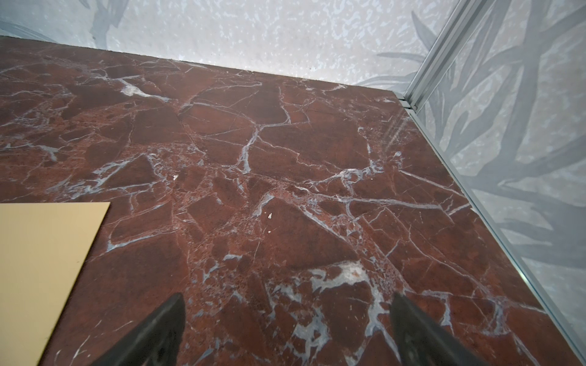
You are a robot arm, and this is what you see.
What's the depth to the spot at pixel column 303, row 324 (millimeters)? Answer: 149 millimeters from the camera.
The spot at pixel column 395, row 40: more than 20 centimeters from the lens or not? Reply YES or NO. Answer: YES
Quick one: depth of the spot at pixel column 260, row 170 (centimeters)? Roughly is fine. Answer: The camera is 23 centimeters from the spot at pixel column 260, row 170.
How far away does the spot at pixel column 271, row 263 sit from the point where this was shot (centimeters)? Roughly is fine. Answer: That's 17 centimeters.
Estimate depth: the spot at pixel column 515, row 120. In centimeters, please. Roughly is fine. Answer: Approximately 28 centimeters.
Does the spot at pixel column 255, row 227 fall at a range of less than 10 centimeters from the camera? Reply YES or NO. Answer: NO
